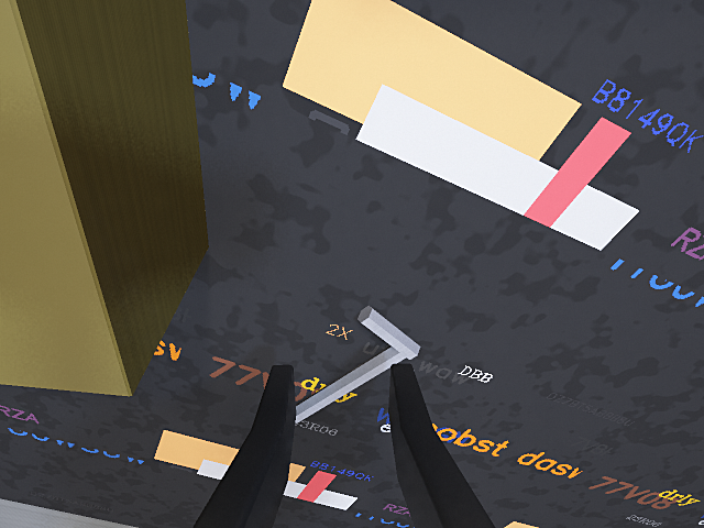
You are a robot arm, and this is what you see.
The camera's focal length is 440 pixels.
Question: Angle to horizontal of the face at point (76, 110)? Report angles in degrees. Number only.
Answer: 90

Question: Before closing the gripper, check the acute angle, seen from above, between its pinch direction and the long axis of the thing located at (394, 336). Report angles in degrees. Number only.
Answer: 45

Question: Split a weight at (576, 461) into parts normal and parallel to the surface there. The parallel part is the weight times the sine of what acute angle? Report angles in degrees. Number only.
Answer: 0

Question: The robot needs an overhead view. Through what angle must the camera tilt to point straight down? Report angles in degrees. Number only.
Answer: 37

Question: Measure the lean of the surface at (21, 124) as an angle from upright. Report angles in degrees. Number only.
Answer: 90

